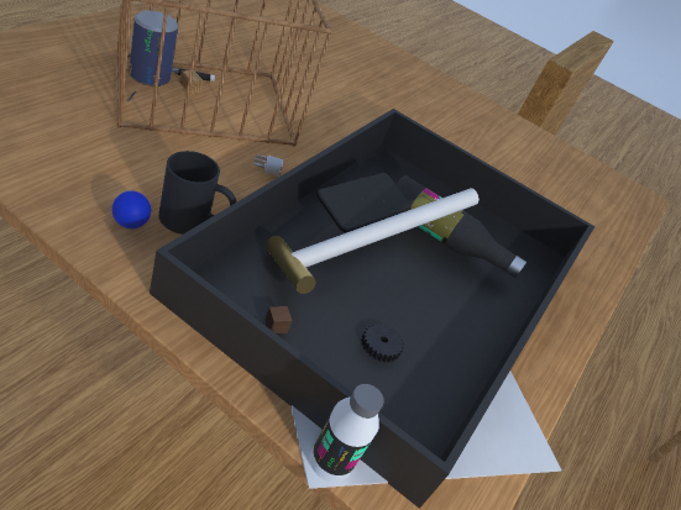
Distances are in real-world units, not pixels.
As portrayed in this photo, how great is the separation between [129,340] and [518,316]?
126.4 cm

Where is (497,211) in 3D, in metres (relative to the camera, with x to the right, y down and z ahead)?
(0.275, -0.076, 1.146)

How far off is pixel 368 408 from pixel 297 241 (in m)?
0.380

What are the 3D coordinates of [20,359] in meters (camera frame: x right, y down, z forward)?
(-0.876, 0.288, 1.689)

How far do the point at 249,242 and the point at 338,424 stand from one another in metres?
0.356

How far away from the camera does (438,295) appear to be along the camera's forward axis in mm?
941

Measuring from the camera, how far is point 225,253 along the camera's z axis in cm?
86.6

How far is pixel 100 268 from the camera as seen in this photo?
0.781 meters

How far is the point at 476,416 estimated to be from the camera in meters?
0.700

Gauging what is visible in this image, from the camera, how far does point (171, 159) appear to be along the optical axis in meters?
0.841

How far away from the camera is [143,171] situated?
3.097 feet

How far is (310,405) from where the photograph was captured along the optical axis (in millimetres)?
704

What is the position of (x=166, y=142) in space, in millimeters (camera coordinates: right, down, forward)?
(-282, -182, 1013)

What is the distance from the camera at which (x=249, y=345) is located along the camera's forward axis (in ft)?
2.345

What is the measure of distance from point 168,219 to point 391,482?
17.51 inches

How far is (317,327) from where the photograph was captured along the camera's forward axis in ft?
2.690
